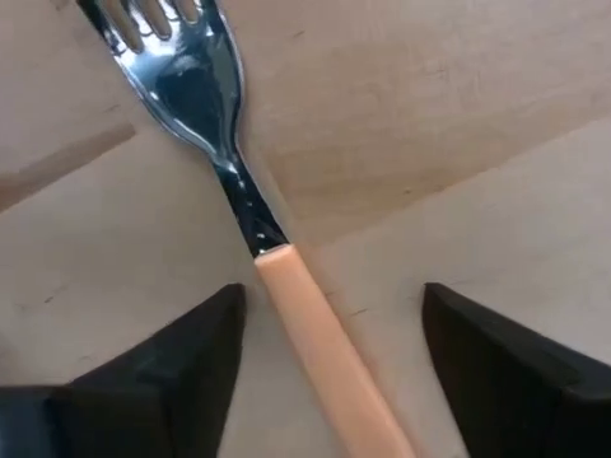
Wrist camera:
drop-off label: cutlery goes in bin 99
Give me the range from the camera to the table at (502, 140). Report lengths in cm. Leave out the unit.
10.0
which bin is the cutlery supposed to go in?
bin 99
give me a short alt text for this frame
Orange-handled fork between dark gripper fingers
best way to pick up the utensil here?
Close the jaws across the sides of its orange handle, away from the prongs.
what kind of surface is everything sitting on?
light wood surface
